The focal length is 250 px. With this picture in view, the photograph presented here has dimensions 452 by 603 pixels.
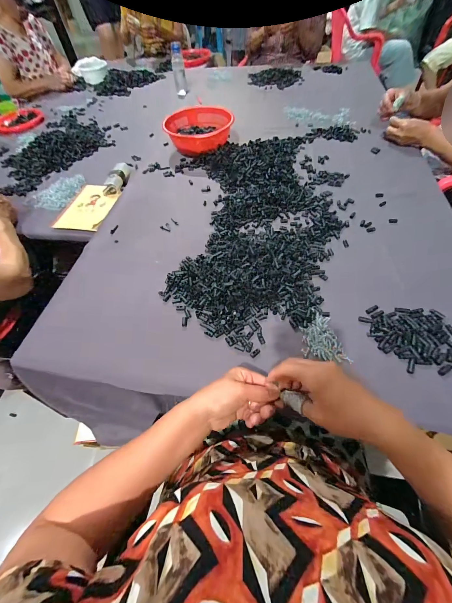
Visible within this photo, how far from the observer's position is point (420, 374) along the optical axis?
41.7cm

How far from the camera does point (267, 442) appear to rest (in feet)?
1.34

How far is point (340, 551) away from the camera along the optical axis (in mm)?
205

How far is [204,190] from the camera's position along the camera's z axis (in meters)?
0.76

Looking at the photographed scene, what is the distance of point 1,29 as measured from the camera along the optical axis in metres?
1.42

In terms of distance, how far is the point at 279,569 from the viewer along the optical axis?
0.19 meters

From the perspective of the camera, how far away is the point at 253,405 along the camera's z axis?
365 mm

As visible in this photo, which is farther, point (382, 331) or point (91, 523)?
point (382, 331)

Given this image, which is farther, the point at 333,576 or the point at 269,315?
the point at 269,315

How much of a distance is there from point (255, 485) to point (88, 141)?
4.311 ft

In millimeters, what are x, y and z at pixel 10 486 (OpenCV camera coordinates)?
(-932, 799, 1087)

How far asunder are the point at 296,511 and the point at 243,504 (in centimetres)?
5.4

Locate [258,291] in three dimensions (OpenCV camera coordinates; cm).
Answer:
(6.6, -2.0, 50.4)

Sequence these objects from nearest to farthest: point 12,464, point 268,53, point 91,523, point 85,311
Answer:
point 91,523
point 85,311
point 12,464
point 268,53

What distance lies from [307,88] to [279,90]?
0.468ft

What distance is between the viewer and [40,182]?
898 mm

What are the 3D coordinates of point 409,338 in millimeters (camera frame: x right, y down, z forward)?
(328, 67, 449)

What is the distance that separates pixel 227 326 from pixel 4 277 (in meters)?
0.57

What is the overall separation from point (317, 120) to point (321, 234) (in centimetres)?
69.6

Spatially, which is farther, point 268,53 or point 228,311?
point 268,53

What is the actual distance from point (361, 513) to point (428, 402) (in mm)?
259

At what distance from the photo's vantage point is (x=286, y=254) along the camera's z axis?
55.7 cm

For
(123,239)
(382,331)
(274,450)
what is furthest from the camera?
(123,239)
